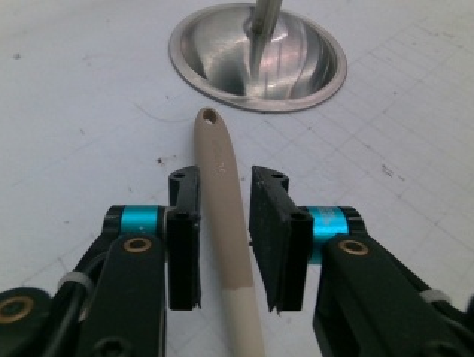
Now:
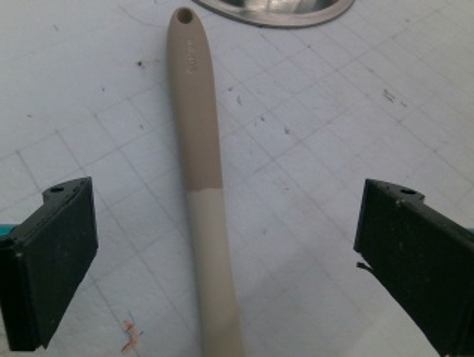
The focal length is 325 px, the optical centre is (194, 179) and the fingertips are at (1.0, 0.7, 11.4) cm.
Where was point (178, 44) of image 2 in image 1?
[205, 143]
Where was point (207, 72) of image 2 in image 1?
[233, 169]
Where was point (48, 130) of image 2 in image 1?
[85, 235]
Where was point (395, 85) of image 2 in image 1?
[391, 159]
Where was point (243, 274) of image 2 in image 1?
out of view
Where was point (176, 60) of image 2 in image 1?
[205, 159]
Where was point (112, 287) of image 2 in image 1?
out of view
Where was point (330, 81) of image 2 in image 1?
[332, 161]
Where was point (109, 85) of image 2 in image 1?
[135, 185]
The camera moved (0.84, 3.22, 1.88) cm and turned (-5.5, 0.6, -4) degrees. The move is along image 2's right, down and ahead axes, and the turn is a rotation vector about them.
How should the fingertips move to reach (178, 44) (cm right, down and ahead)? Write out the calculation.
In image 1: (205, 143)
Lens distortion: small
With the camera's turn undone = (205, 143) rotated by (5.5, -0.6, 4) degrees = (205, 112)
Disparity in y = 112 - 44 = 68 px
Pixels from centre = 112 - 179 = -67 px
Depth = (focal length * move down - pixels from centre * move ahead) / disparity = (325 * 3.22 - (-67) * 1.88) / 68 = (1046.5 - (-125.96)) / 68 = 1172.46 / 68 = 17.2 cm
Right of the camera = (x - centre x) * depth / focal length = (178 - 194) * 17.2 / 325 = -0.8 cm
Down from the camera = (y - centre y) * depth / focal length = (44 - 179) * 17.2 / 325 = -7.1 cm
Offset = (right, down, depth) - fingertips = (-0.8, -7.1, 17.2) - (1.0, 0.7, 11.4) = (-1.8, -7.8, 5.8) cm
Between the fingers? no
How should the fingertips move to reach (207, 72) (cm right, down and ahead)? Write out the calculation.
In image 1: (233, 169)
Lens distortion: small
With the camera's turn undone = (233, 169) rotated by (5.5, -0.6, 4) degrees = (232, 140)
Disparity in y = 140 - 72 = 68 px
Pixels from centre = 140 - 179 = -39 px
Depth = (focal length * move down - pixels from centre * move ahead) / disparity = (325 * 3.22 - (-39) * 1.88) / 68 = (1046.5 - (-73.32)) / 68 = 1119.82 / 68 = 16.5 cm
Right of the camera = (x - centre x) * depth / focal length = (207 - 194) * 16.5 / 325 = 0.7 cm
Down from the camera = (y - centre y) * depth / focal length = (72 - 179) * 16.5 / 325 = -5.4 cm
Offset = (right, down, depth) - fingertips = (0.7, -5.4, 16.5) - (1.0, 0.7, 11.4) = (-0.3, -6.1, 5.1) cm
Between the fingers? no
